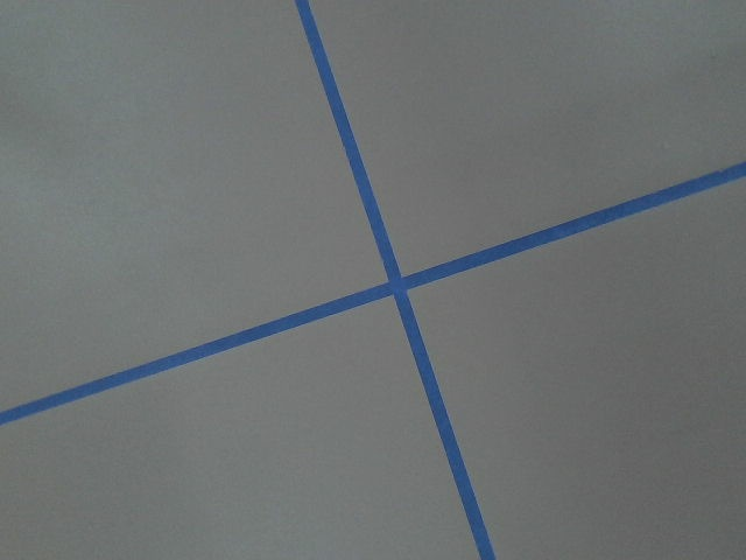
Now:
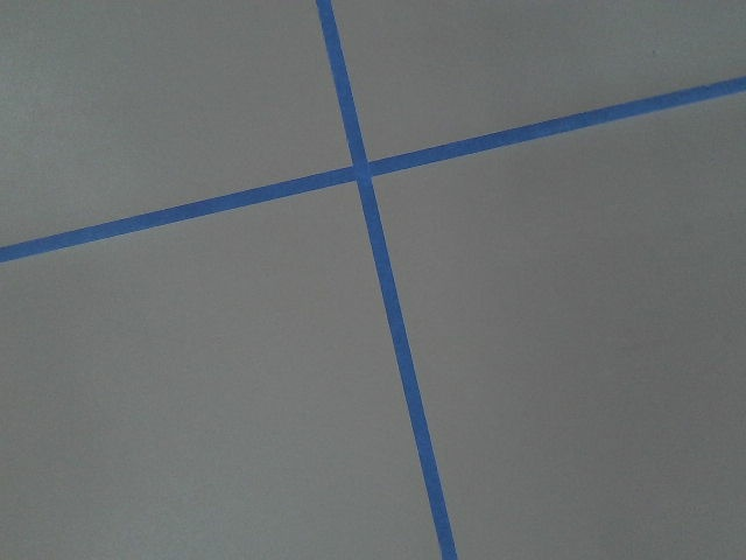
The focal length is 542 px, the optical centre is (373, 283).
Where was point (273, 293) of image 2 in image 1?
[328, 403]
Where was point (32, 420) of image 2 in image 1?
[130, 530]
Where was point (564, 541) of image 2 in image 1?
out of view
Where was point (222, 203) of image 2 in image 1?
[277, 326]
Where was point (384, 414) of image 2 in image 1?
[439, 510]
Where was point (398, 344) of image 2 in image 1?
[446, 443]
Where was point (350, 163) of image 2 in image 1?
[386, 280]
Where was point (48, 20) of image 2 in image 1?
[122, 183]
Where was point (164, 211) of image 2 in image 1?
[229, 337]
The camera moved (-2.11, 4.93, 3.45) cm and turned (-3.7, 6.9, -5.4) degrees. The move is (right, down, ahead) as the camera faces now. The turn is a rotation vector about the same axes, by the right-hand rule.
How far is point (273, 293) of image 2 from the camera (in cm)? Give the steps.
Match in image 1: (328, 403)
Lens distortion: small
Corrected for the turn = (328, 403) rotated by (3.7, -6.9, 5.4) degrees = (253, 361)
Shift in y = 361 - 293 = 68 px
Pixels from centre = 361 - 283 = 78 px
Depth = (focal length * move down - pixels from centre * move ahead) / shift = (542 * 4.93 - 78 * 3.45) / 68 = (2672.06 - 269.1) / 68 = 2402.96 / 68 = 35.3 cm
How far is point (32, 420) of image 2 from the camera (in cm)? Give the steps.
Match in image 1: (130, 530)
Lens distortion: small
Corrected for the turn = (130, 530) rotated by (3.7, -6.9, 5.4) degrees = (33, 476)
Shift in y = 476 - 420 = 56 px
Pixels from centre = 476 - 283 = 193 px
Depth = (focal length * move down - pixels from centre * move ahead) / shift = (542 * 4.93 - 193 * 3.45) / 56 = (2672.06 - 665.85) / 56 = 2006.21 / 56 = 35.8 cm
